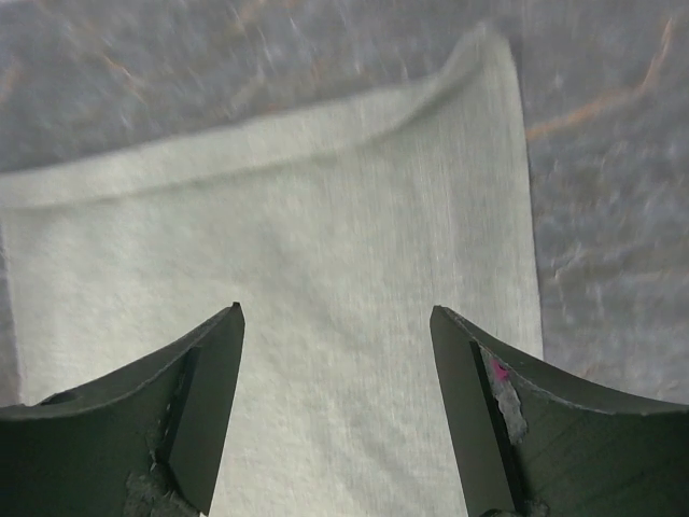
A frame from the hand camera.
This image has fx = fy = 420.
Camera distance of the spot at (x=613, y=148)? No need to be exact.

26 centimetres.

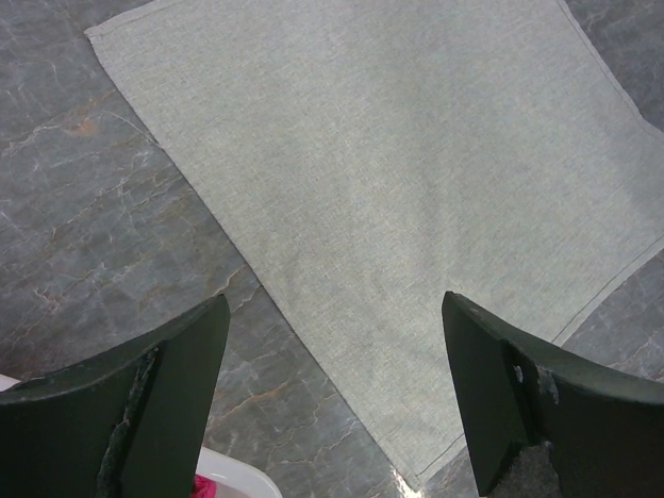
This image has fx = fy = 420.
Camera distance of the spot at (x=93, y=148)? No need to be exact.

34 centimetres.

